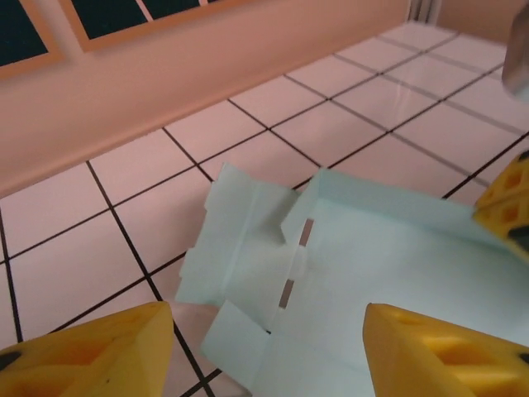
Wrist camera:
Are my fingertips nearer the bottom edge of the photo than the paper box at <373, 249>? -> Yep.
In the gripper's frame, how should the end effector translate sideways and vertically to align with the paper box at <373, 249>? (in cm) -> 7.8 cm right, 6.4 cm down.
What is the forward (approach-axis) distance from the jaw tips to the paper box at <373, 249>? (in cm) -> 12.7 cm.
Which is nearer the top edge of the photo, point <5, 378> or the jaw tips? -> The jaw tips.
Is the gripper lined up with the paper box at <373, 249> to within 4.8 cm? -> Nope.
